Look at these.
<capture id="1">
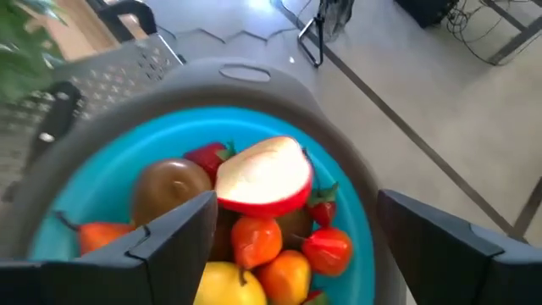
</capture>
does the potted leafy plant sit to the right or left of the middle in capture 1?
left

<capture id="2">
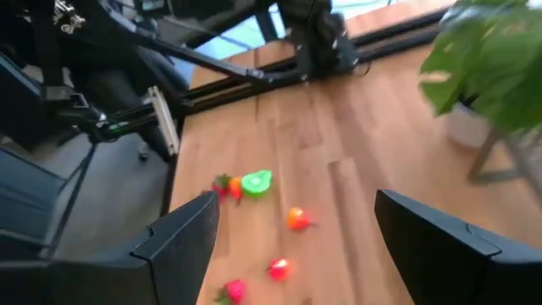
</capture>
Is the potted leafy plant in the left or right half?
right

